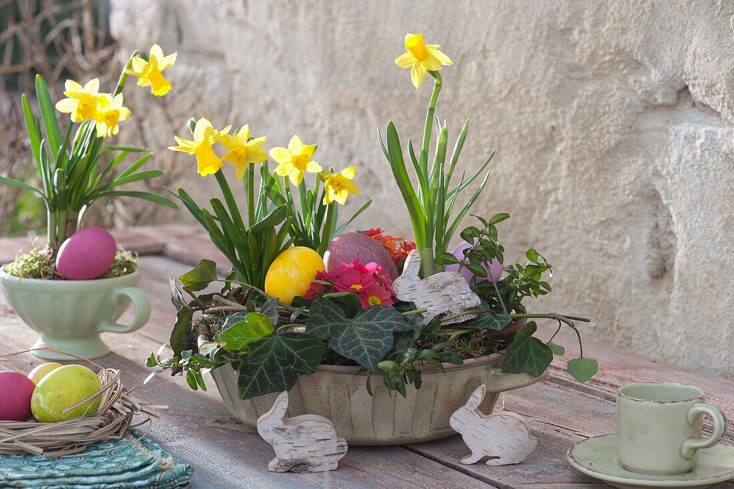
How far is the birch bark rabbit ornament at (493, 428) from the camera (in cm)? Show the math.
Edge pixels: (459, 407), (518, 463)
Actual span ≈ 6.2 cm
Apparent span = √((518 − 459)² + (463 − 407)²) = 81 px
Focal length ≈ 2330 px
Distance from the camera = focal length × actual span / apparent span = 2330 × 6.2 / 81 = 178.3 cm
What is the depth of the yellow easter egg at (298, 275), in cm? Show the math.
Edge pixels: (311, 249), (272, 297)
Actual span ≈ 4.9 cm
Apparent span = √((311 − 272)² + (297 − 249)²) = 62 px
Distance from the camera = focal length × actual span / apparent span = 2330 × 4.9 / 62 = 184.1 cm
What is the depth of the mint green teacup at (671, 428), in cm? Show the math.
Edge pixels: (616, 426), (726, 426)
Actual span ≈ 8.2 cm
Apparent span = 726 − 616 = 110 px
Distance from the camera = focal length × actual span / apparent span = 2330 × 8.2 / 110 = 173.7 cm
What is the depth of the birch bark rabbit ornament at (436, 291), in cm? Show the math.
Edge pixels: (400, 275), (474, 317)
Actual span ≈ 6.6 cm
Apparent span = √((474 − 400)² + (317 − 275)²) = 85 px
Distance from the camera = focal length × actual span / apparent span = 2330 × 6.6 / 85 = 180.9 cm
